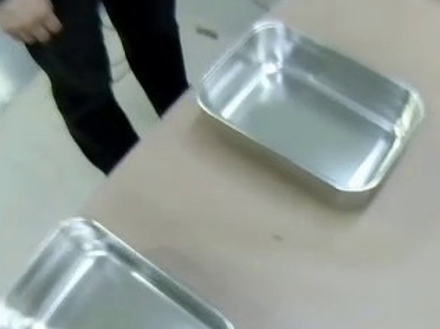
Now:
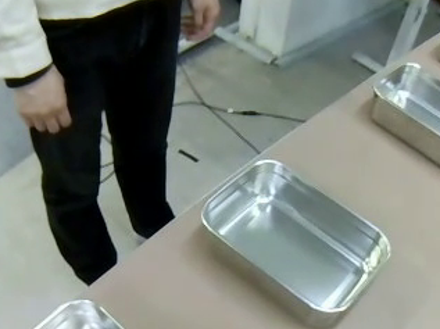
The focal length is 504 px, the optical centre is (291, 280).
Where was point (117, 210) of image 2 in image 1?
[138, 102]
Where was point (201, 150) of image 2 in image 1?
[219, 26]
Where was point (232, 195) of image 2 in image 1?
[233, 68]
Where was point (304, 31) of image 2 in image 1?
out of view
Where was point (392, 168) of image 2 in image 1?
[417, 16]
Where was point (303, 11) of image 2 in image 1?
out of view
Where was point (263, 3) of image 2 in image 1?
out of view
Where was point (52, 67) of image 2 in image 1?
out of view
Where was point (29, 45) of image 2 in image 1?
out of view
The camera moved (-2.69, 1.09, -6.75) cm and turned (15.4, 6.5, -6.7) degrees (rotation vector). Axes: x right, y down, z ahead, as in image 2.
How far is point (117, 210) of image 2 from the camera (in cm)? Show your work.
In image 1: (138, 102)
Lens distortion: too large to triangulate
Depth ~ 165.6 cm
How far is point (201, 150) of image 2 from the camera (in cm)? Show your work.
In image 1: (219, 26)
Lens distortion: too large to triangulate
Depth ~ 184.2 cm
